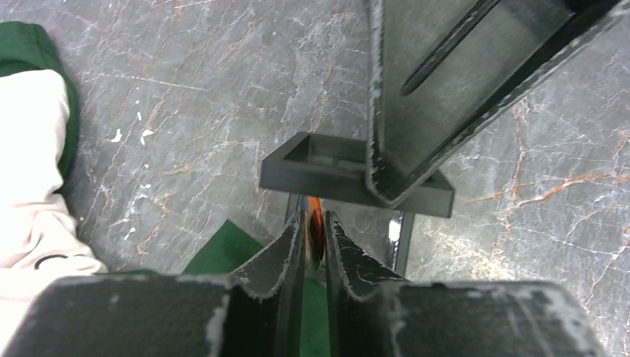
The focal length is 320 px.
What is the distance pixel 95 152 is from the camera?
0.791 feet

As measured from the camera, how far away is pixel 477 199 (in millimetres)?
188

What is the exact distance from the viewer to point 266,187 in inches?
4.55

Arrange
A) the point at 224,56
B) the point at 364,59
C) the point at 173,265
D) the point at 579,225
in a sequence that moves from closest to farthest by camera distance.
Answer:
the point at 579,225, the point at 173,265, the point at 364,59, the point at 224,56

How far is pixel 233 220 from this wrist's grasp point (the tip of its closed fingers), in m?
0.080

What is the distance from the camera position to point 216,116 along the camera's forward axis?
23.3 cm

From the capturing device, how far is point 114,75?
0.260 metres

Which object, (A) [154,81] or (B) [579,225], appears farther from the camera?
(A) [154,81]

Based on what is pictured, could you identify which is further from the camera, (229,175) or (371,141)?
(229,175)

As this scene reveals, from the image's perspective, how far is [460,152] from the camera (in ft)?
0.648

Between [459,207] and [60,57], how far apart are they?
13.42 inches

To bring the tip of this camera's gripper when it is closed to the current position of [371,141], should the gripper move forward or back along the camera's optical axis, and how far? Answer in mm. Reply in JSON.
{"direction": "back", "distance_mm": 49}

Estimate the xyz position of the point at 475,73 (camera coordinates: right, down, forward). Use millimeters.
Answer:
(44, -30, 91)

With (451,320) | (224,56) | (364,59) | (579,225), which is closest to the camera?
(451,320)

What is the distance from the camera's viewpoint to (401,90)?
9.6 centimetres

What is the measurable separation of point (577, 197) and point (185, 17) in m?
0.309

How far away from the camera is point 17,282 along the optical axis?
0.542 feet

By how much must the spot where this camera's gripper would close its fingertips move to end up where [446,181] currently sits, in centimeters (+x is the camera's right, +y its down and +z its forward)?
(4.8, -1.8, -3.3)

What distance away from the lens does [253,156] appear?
0.219 meters

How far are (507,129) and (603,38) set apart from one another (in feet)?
0.294

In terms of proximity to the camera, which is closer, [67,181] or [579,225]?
[579,225]

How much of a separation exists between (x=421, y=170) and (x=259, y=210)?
5.12 inches

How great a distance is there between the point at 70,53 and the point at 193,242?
21.1 centimetres

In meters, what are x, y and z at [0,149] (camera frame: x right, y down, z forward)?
(-0.208, -0.019, 0.207)

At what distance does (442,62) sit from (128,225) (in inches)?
8.65

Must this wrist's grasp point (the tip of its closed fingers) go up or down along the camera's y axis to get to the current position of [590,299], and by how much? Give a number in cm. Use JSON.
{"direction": "down", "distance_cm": 4.3}

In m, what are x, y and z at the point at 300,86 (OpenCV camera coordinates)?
(-0.014, -0.066, 0.229)
